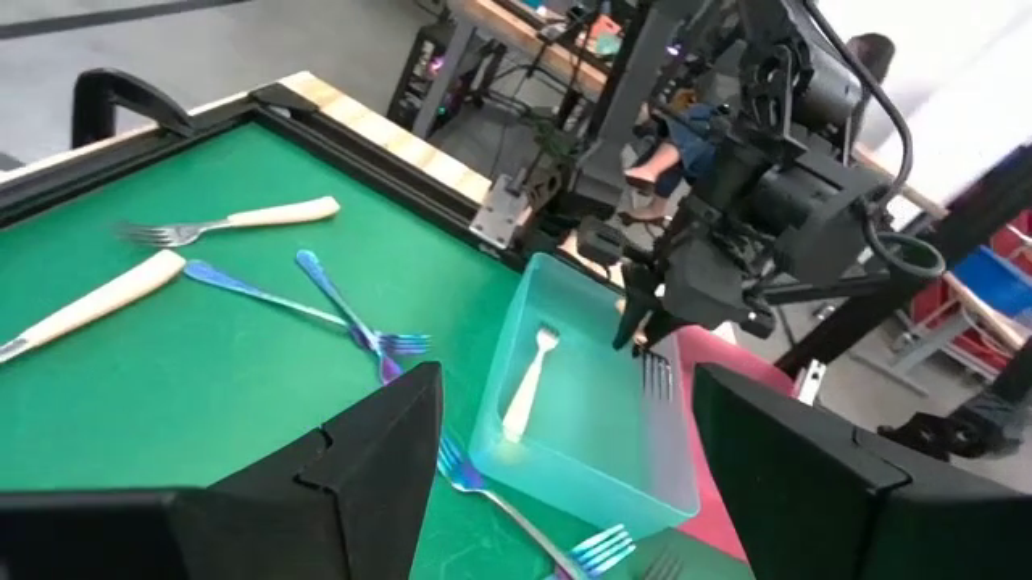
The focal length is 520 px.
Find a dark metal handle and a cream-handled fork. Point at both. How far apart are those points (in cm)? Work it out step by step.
Dark metal handle: pixel (108, 87), depth ≈ 46.9 cm
Cream-handled fork: pixel (178, 234), depth ≈ 42.5 cm
Difference across the image ≈ 16.7 cm
Depth difference = 46.9 - 42.5 = 4.4 cm
Straight-line distance = √(difference across the image² + depth difference²) = √(16.7² + 4.4²) = 17.3 cm
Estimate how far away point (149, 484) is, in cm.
30.6
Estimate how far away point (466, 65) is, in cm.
238.5
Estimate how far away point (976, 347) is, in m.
3.345
